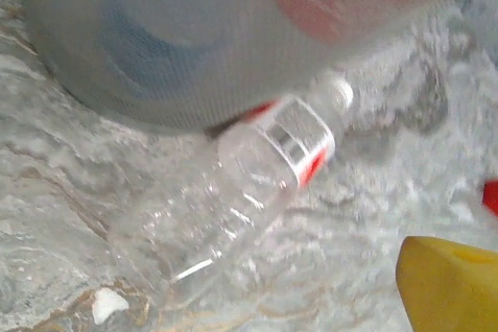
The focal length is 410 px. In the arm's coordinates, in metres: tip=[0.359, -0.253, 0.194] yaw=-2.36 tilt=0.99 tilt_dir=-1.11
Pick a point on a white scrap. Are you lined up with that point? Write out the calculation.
White scrap: at (102, 305)
Where the gripper would land if lowered straight down: (63, 292)
Gap right in the image ≈ 0.024 m
Gap up in the image ≈ -0.007 m
Image right, in the arm's axes = (cos(yaw), sin(yaw)) = (cos(-2.36), sin(-2.36)) = (-0.710, -0.704)
Image up, in the arm's axes = (-sin(yaw), cos(yaw)) = (0.704, -0.710)
Move = gap right × image right + gap up × image up = 0.024 × (-0.710, -0.704) + (-0.007) × (0.704, -0.710) = (-0.022, -0.012) m
Target = tip + move = (0.359, -0.253) + (-0.022, -0.012) = (0.337, -0.265) m
Length of the move = √((-0.022)² + (-0.012)²) = 0.025 m
Lined up (within 0.02 m)? 0.025 ≥ 0.02, so no
